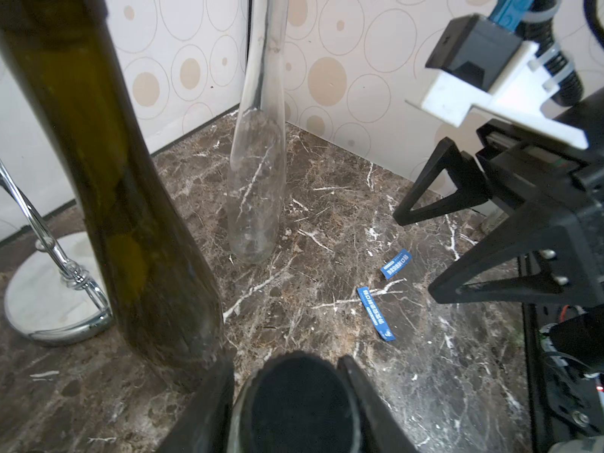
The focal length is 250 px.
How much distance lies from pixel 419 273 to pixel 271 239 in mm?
263

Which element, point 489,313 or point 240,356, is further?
point 489,313

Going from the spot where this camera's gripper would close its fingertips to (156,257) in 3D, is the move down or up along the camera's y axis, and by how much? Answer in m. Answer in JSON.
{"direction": "up", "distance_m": 0.035}

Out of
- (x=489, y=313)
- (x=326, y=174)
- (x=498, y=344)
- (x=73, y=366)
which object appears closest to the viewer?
(x=73, y=366)

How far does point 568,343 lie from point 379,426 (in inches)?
18.99

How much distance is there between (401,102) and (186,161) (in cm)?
49.2

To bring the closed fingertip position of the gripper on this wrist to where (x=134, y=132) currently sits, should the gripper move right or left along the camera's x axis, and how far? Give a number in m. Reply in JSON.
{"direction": "left", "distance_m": 0.054}

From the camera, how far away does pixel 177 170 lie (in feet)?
1.573

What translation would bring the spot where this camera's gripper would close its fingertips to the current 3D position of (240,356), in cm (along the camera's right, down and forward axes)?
(-7.0, 10.0, 21.4)

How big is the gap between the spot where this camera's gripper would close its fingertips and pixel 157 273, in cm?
8.1

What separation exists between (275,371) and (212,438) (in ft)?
0.084

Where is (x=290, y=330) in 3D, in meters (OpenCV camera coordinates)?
(-0.018, 0.130, 0.341)

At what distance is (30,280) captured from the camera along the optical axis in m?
0.286

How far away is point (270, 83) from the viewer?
223mm

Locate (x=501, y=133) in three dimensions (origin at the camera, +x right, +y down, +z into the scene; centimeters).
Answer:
(14.7, -6.5, 20.0)

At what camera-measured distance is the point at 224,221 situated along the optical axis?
16.92 inches

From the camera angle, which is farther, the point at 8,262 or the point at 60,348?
the point at 8,262

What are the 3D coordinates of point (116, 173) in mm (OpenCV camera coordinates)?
(-69, -18, 89)

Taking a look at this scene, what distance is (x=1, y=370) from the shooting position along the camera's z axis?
248mm

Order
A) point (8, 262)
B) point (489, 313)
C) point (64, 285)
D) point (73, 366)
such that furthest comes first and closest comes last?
point (489, 313) → point (8, 262) → point (64, 285) → point (73, 366)

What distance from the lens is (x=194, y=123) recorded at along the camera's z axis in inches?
23.66

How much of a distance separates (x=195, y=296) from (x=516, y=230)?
188mm

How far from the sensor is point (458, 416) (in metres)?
0.325

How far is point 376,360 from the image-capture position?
34.3 cm

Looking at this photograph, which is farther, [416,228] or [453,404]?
[416,228]

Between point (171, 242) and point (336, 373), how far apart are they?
0.101m

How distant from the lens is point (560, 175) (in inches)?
5.59
